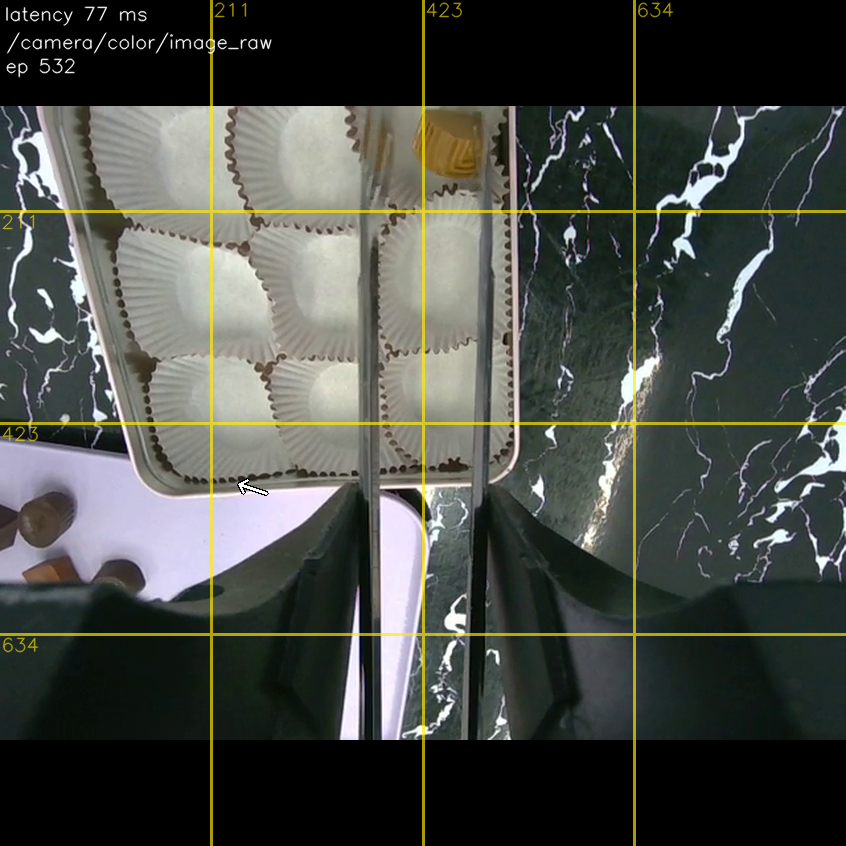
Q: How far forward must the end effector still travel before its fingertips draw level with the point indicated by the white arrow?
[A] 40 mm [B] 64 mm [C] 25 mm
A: [B] 64 mm
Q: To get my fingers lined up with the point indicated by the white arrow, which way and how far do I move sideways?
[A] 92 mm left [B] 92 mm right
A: [A] 92 mm left
